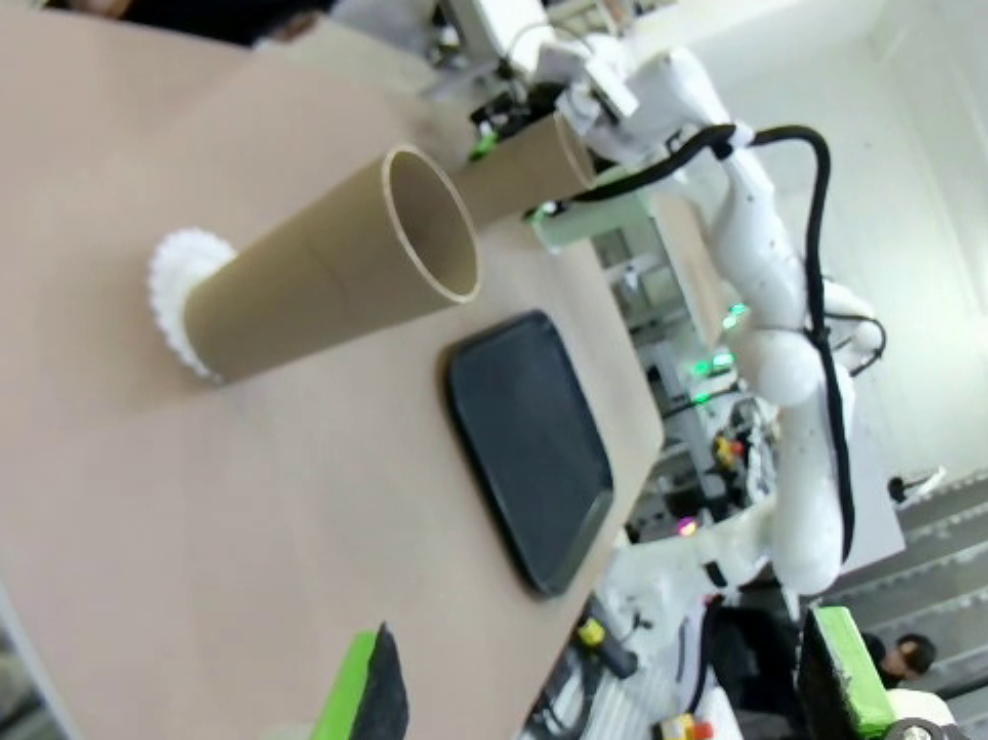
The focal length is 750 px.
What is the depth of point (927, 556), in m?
4.813
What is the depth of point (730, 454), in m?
2.641
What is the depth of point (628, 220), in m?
1.053
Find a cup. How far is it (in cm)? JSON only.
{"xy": [380, 253], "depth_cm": 33.7}
